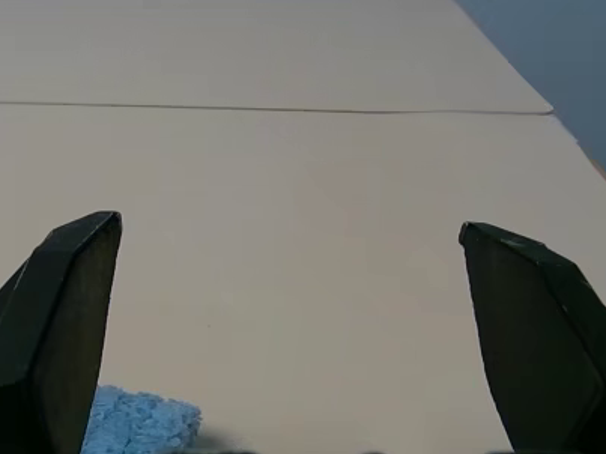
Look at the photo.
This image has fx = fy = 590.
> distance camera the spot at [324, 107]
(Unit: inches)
approximately 16.1 inches
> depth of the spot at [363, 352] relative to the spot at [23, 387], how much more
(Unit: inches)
approximately 6.6 inches
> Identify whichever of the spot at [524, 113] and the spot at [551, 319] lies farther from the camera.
the spot at [524, 113]
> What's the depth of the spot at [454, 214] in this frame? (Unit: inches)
approximately 12.3 inches
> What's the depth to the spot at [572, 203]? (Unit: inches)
approximately 12.5 inches
